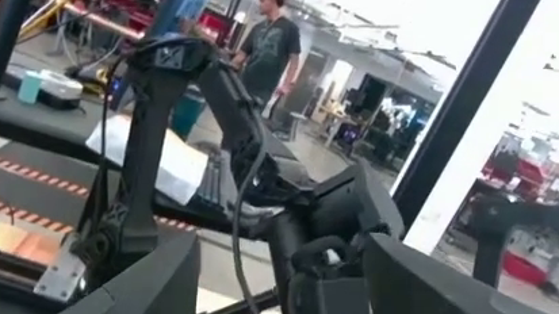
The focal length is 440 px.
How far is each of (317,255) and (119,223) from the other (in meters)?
0.313

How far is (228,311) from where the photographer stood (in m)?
0.644

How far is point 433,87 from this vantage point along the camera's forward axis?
5.298 meters

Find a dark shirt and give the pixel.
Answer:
[272,52]

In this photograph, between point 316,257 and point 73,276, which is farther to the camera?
point 73,276

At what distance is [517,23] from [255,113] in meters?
0.356

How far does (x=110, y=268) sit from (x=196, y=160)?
16.41 inches

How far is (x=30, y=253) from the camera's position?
678mm

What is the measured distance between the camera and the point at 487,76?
59.4 centimetres

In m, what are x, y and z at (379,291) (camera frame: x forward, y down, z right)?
(0.097, 0.030, 0.022)

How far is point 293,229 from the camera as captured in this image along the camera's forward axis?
0.429m

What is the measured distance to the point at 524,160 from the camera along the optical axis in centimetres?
467.8

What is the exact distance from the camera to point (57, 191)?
8.411 ft

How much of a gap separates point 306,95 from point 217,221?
4.430m

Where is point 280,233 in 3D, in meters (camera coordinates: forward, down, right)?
(0.431, 0.075, 0.000)

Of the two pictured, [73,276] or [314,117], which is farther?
[314,117]

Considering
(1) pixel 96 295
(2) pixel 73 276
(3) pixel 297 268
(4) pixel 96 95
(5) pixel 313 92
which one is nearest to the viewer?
(1) pixel 96 295

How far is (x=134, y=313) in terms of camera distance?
0.063 meters
